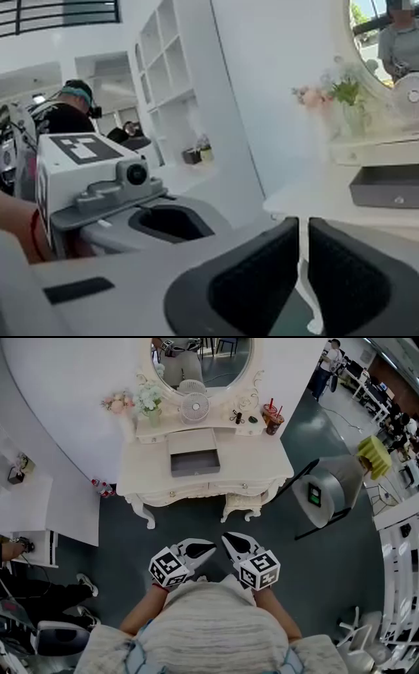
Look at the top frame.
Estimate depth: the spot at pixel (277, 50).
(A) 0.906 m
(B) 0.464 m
(A)

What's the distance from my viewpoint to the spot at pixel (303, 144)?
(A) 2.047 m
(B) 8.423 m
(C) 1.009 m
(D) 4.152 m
(C)

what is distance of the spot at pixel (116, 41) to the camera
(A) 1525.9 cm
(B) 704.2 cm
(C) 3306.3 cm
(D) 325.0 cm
(D)

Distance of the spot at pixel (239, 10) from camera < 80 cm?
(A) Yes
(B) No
(B)

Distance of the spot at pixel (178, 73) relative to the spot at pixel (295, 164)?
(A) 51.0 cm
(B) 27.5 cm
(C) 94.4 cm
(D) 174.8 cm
(C)

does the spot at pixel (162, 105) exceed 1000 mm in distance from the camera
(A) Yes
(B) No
(A)

